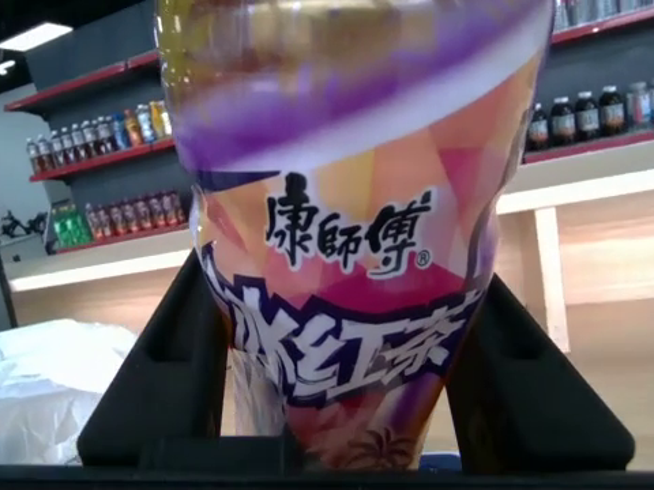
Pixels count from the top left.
How far is the tea bottle at (354, 259) from where the picture was taken? 6.8 centimetres
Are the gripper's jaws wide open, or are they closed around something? The jaws are closed around a bottle, held apart by its width.
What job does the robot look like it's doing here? Gripping a drink bottle
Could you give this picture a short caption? Iced tea bottle in a robot gripper, near drink shelves
